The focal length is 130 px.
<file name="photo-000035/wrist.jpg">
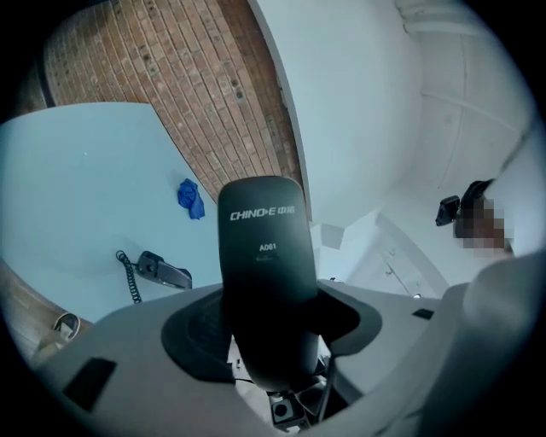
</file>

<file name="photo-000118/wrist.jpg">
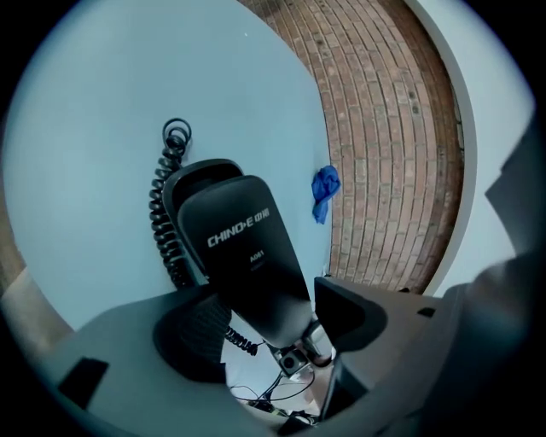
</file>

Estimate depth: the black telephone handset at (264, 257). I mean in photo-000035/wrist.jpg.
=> 7.8cm
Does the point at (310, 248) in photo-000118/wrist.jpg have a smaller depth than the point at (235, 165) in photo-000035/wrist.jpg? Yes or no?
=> yes
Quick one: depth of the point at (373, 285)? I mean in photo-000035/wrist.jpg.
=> 308.6cm
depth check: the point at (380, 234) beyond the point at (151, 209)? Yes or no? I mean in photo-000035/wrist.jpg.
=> yes
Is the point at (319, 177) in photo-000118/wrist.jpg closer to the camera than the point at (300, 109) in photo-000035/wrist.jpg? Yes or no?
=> yes
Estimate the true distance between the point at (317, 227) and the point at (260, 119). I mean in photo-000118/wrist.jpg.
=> 37.2cm
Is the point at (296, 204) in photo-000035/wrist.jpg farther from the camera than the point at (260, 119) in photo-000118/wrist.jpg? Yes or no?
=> no
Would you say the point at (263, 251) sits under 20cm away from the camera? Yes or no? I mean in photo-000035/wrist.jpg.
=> yes
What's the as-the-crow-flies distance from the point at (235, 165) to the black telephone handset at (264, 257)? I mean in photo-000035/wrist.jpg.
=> 80.0cm
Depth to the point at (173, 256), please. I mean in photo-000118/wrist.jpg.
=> 8.5cm
